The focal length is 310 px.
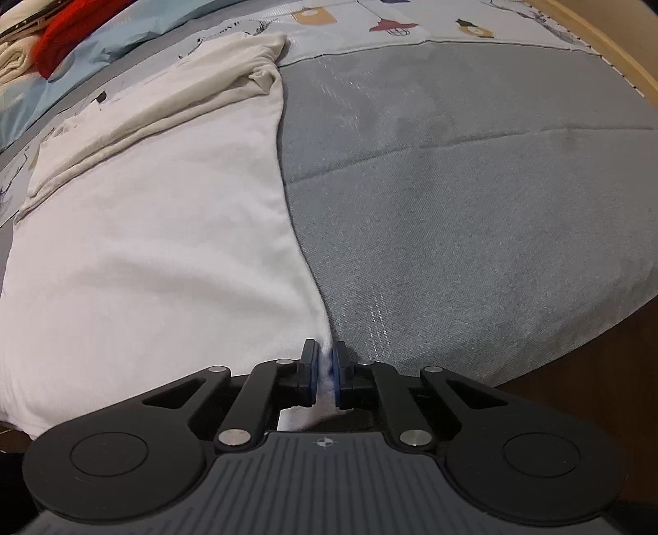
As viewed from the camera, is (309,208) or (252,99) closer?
(309,208)

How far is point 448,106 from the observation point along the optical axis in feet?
0.807

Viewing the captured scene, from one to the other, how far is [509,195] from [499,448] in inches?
8.25

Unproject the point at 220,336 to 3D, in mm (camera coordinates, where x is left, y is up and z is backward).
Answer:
(67, -38, -189)

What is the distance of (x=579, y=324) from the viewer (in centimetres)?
15.6

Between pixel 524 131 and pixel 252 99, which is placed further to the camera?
pixel 252 99

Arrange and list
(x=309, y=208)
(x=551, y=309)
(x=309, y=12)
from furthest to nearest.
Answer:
(x=309, y=12), (x=309, y=208), (x=551, y=309)

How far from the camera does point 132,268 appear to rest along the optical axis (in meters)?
0.222

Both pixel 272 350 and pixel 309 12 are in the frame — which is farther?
pixel 309 12

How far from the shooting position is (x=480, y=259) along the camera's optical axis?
0.186 meters

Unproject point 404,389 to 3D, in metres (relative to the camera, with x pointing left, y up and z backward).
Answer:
(-0.022, -0.031, -0.080)

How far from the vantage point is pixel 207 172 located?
0.815 ft

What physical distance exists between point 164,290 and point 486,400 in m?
0.215

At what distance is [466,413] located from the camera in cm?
6.3

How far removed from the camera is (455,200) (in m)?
0.204

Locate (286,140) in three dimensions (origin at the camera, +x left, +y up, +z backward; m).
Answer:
(0.034, 0.120, -0.251)

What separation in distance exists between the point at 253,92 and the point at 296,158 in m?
0.129

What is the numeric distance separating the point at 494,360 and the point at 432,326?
0.148 ft

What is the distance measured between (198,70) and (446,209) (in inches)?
15.21

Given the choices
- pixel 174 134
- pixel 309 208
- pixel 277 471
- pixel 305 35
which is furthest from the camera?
pixel 305 35

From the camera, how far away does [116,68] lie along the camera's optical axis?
0.481 m

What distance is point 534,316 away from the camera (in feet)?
0.541

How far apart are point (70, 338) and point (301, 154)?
26.9cm
